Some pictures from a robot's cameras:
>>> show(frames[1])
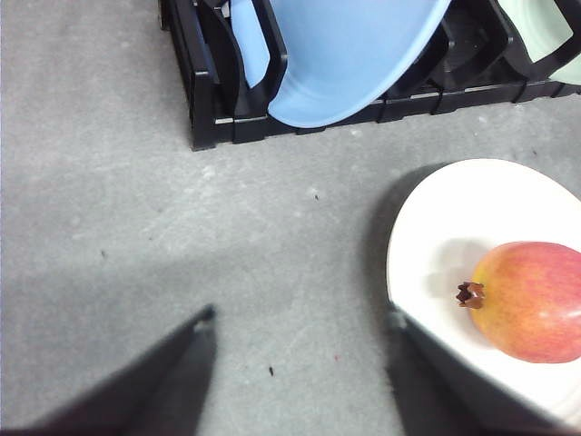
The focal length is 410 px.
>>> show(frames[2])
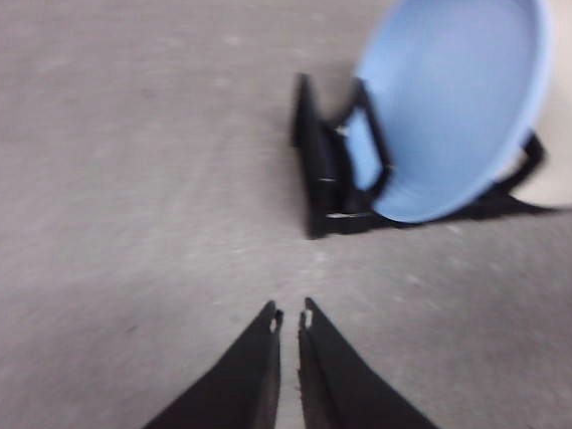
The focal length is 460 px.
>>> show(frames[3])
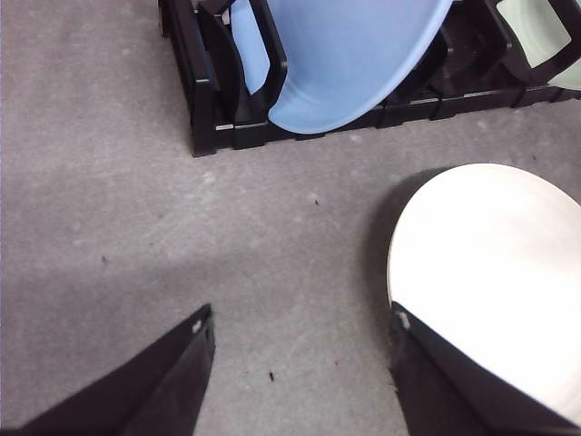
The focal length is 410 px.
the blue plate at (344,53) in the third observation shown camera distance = 275 millimeters
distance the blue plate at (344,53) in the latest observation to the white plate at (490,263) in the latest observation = 194 millimeters
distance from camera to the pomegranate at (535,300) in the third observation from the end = 238 millimeters
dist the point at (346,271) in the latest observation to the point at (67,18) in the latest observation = 284 millimeters
